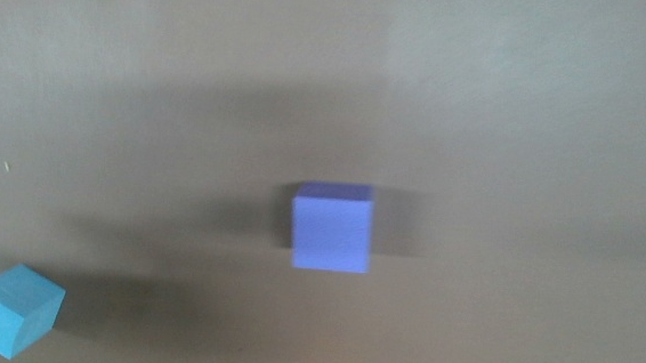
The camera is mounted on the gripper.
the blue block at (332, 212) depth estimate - 34.1 cm
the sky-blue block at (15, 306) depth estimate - 44.2 cm
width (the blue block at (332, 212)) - 6.0 cm
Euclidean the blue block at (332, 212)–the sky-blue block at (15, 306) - 34.2 cm
